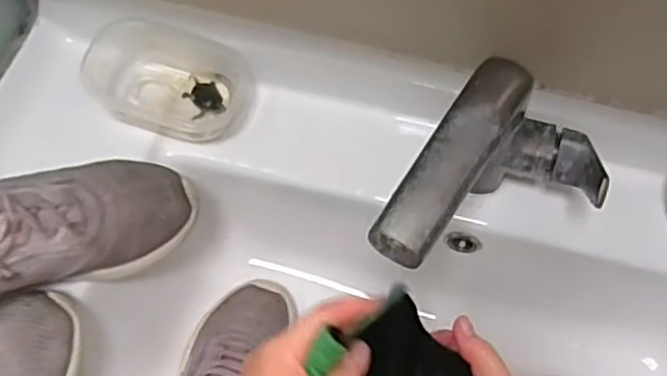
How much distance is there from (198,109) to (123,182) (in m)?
0.10

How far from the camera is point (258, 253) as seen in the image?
67.8 cm

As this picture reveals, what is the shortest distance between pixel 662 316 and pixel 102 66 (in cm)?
52.1

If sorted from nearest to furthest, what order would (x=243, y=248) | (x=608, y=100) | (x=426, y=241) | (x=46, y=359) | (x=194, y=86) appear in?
(x=426, y=241)
(x=46, y=359)
(x=608, y=100)
(x=194, y=86)
(x=243, y=248)

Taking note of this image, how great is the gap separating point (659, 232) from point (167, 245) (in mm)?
407

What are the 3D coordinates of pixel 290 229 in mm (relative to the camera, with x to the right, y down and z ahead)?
(-39, 39, 687)

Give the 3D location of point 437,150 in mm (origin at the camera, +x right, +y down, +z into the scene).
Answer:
(63, -23, 399)

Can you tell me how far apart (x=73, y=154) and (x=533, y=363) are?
0.46 meters

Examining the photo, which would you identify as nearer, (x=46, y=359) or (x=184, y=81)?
(x=46, y=359)

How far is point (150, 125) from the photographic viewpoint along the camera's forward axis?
0.59 m

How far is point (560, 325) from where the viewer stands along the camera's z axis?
63.5cm

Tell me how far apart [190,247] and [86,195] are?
0.13 meters

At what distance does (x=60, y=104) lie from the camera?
1.986 feet

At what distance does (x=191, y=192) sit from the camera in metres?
0.54

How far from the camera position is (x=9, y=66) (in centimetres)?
61.1

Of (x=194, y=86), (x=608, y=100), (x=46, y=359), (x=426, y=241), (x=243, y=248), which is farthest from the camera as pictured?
(x=243, y=248)

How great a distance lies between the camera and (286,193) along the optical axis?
680 millimetres

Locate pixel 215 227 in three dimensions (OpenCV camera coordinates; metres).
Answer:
(-0.106, 0.035, 0.649)

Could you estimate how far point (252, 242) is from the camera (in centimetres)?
67.5

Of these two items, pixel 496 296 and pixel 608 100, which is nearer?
pixel 608 100

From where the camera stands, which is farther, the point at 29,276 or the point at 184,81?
the point at 184,81

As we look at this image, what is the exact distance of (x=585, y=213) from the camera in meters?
0.56

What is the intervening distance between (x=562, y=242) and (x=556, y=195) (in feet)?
0.14
